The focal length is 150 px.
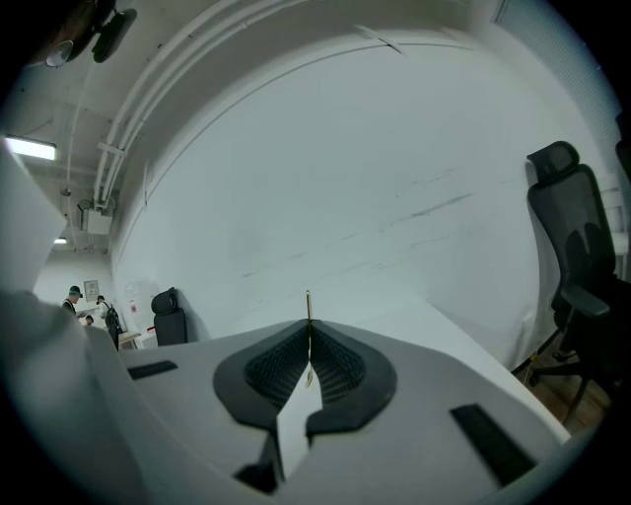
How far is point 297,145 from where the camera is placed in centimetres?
57.5

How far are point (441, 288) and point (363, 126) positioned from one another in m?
0.704

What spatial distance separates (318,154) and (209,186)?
646 mm

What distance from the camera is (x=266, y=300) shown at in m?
0.619

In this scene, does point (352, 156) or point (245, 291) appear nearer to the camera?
point (352, 156)

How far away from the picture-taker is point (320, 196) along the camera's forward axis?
552 mm

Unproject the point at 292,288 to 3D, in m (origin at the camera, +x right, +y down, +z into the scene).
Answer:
(-0.092, 0.159, 0.587)

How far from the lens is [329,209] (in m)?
0.544

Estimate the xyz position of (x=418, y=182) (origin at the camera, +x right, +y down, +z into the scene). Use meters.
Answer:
(0.378, -0.242, 0.455)

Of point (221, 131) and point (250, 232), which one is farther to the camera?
point (221, 131)

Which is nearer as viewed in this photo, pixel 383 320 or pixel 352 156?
pixel 383 320

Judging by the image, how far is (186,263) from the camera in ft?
2.561

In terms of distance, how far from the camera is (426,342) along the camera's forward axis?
0.279 meters

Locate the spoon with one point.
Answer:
(309, 305)

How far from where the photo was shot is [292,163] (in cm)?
58.2

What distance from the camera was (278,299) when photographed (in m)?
0.604

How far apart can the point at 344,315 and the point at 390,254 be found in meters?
0.281

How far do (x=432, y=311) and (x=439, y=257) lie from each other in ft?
0.623
